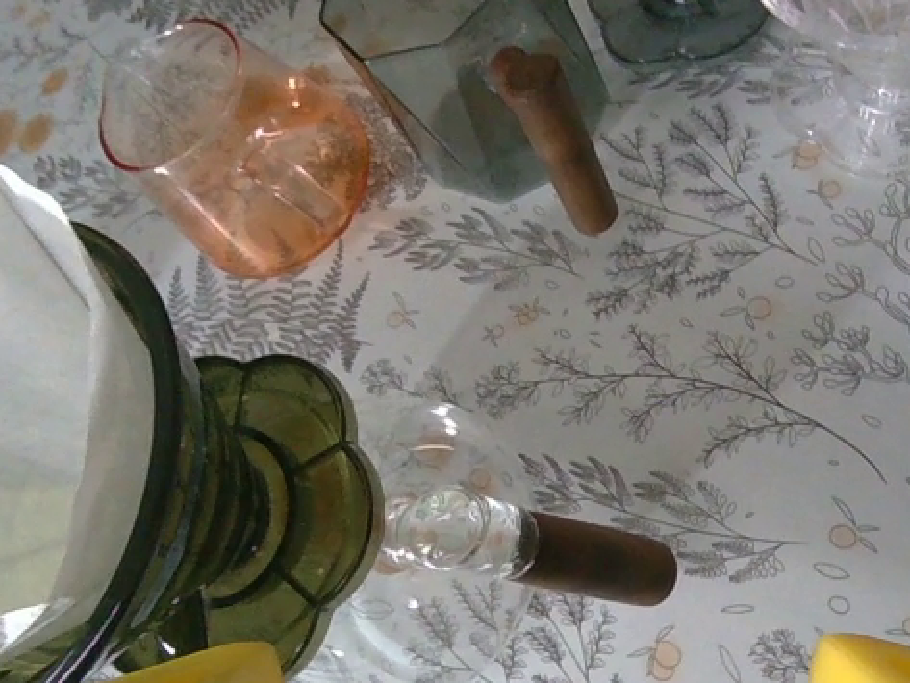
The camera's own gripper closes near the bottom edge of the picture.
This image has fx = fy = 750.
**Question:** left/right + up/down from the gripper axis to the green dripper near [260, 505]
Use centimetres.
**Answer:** 7.1cm left / 3.7cm down

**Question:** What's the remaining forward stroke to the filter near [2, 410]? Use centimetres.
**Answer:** 8.4cm

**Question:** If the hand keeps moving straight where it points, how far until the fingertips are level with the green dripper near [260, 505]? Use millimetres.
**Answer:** 93mm

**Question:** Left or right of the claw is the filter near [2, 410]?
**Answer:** left

